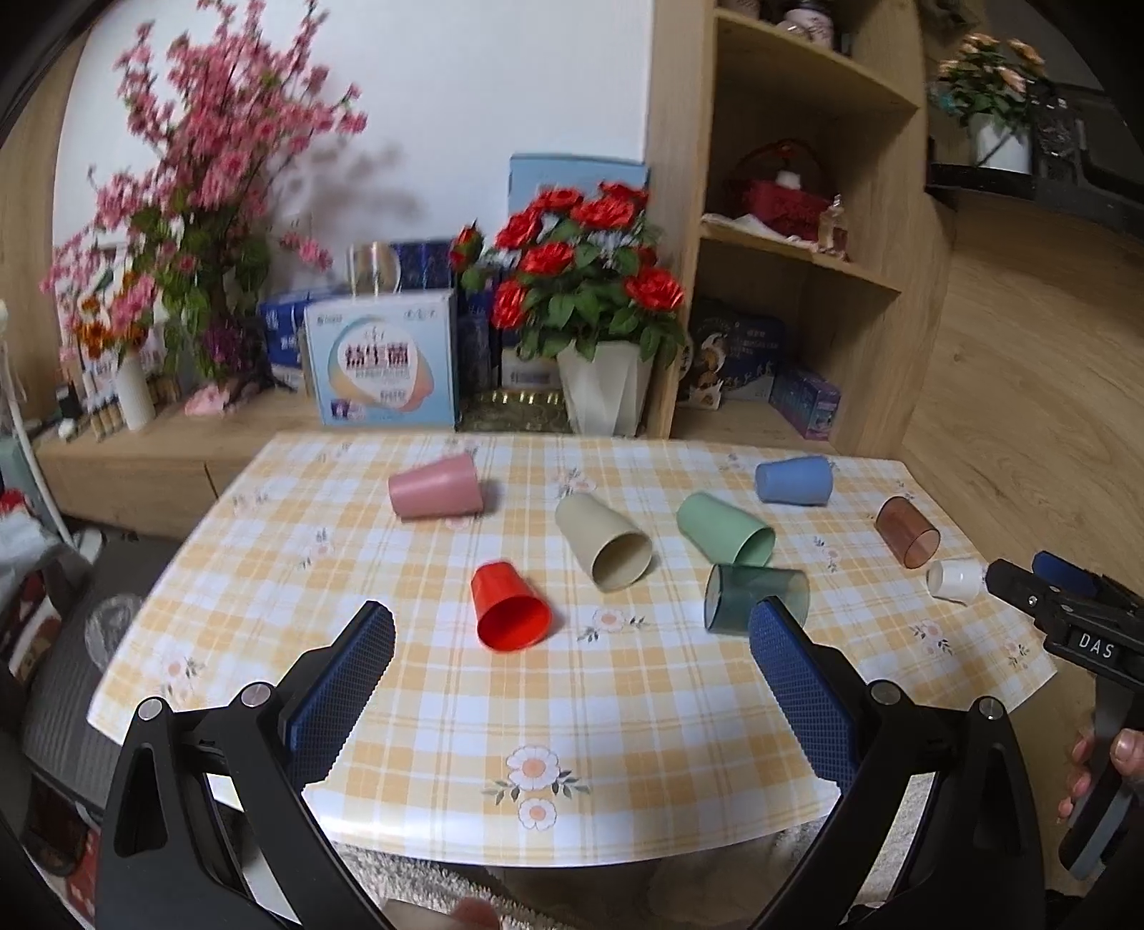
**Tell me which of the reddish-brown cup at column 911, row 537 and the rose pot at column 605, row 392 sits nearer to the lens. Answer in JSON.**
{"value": "reddish-brown cup"}

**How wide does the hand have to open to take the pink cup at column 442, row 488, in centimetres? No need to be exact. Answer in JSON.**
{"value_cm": 6}

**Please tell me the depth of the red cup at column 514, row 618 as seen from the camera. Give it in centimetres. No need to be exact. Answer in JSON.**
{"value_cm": 39}

